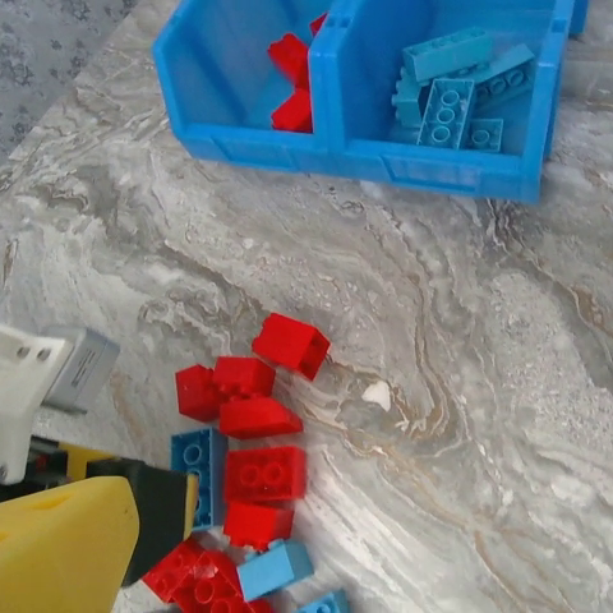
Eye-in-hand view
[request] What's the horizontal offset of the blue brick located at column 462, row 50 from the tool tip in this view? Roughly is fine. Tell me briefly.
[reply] 7 centimeters to the right, approximately.
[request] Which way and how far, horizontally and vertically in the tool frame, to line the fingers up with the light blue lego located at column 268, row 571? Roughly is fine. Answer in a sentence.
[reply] Move 6 centimeters to the left and 19 centimeters down.
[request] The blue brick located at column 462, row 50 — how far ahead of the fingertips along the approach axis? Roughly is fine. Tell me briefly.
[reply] About 36 centimeters.
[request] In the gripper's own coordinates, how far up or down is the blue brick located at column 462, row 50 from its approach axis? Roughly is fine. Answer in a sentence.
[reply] The up/down move of the end effector in its own frame that lines it up with the blue brick located at column 462, row 50 is 9 centimeters up.
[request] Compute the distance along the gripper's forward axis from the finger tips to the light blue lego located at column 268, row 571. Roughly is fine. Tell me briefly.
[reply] About 12 centimeters along the axis.
